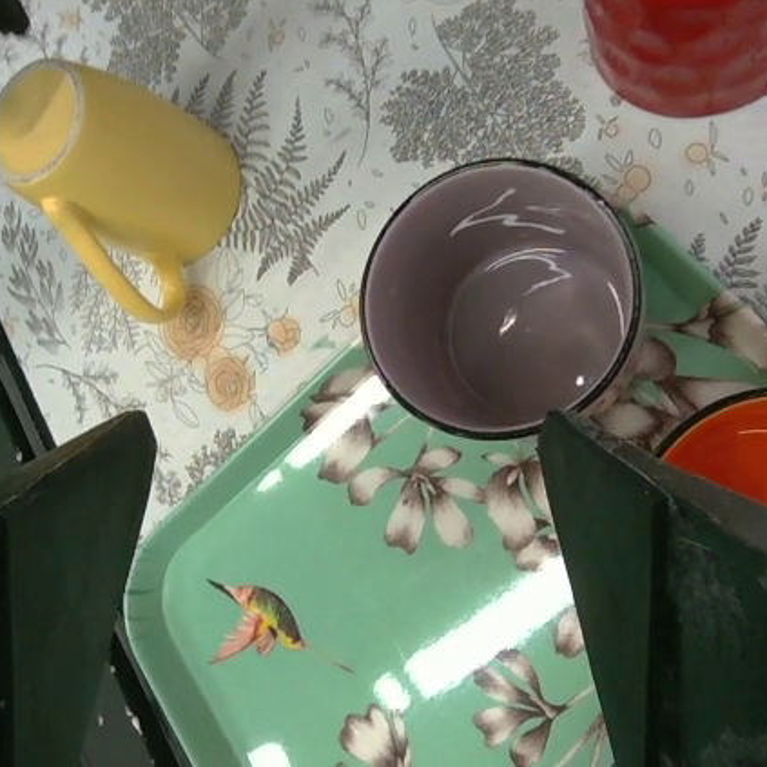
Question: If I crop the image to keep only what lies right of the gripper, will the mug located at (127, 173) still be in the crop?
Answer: no

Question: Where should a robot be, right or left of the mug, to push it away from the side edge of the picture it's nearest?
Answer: left

